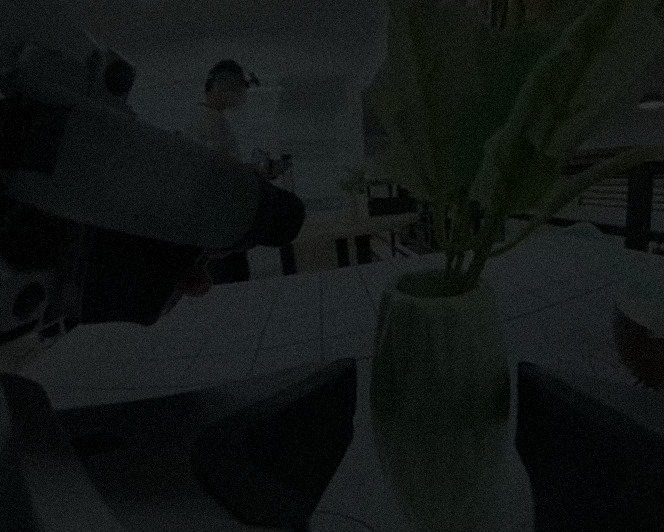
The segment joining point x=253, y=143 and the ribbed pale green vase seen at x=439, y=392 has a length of 395.6 centimetres.
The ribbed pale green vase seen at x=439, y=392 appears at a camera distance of 8.1 centimetres.
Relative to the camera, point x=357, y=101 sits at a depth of 328.5 centimetres.
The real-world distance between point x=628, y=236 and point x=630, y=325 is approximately 65.0 centimetres.
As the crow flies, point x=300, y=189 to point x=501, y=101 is 408.9 centimetres.
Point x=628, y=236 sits 47.9 centimetres from the camera.
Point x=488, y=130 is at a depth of 6.4 centimetres.
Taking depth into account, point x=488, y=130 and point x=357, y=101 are 380.5 centimetres apart.
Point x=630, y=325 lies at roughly 13.7 centimetres from the camera.
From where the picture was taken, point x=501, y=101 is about 5.9 centimetres away.
